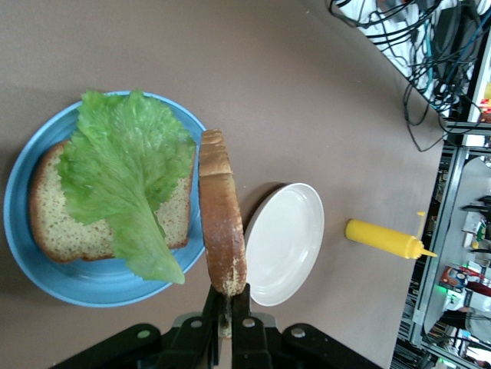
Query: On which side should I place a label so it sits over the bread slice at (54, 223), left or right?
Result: left
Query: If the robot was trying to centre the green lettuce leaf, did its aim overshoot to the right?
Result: yes
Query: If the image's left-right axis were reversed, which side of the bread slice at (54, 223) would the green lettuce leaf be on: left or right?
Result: left
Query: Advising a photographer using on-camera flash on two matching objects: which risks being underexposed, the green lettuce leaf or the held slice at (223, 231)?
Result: the green lettuce leaf
